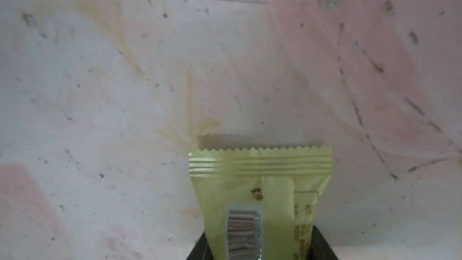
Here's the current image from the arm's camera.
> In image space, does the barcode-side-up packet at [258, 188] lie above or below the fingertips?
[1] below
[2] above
2
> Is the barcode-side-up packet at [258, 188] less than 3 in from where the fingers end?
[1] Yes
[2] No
1
